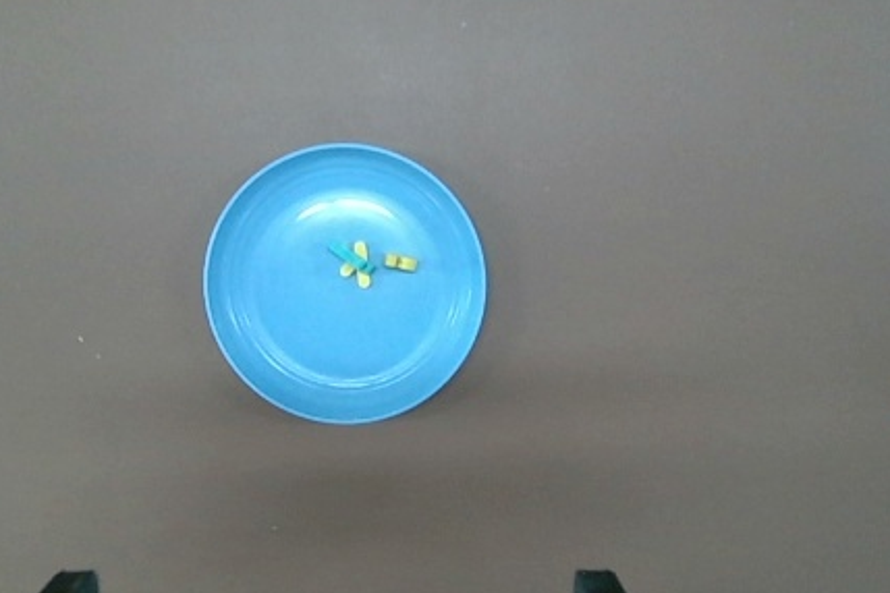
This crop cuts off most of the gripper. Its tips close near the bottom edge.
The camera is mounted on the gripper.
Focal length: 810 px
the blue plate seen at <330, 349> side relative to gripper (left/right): Left.
